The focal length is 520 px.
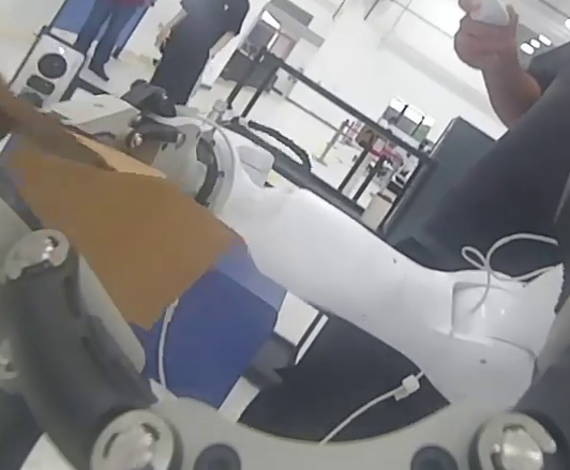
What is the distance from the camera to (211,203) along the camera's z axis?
39.6cm

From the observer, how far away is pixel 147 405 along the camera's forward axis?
3.08 inches

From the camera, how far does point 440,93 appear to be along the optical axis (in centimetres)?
721.7

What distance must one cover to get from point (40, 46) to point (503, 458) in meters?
0.367

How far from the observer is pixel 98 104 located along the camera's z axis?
0.269 m

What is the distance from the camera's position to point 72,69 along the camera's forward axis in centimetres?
35.0

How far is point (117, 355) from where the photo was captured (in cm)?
8.2

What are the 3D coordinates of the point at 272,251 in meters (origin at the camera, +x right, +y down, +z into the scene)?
(-0.010, 0.013, 0.456)

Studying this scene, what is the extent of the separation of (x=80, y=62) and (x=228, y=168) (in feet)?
0.427

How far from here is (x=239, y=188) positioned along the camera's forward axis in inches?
16.48

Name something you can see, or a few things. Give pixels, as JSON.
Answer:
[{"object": "carton", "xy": [116, 215]}]

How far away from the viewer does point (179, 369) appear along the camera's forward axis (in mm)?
677

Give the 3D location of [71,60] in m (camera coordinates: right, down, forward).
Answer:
(-0.149, -0.119, 0.348)
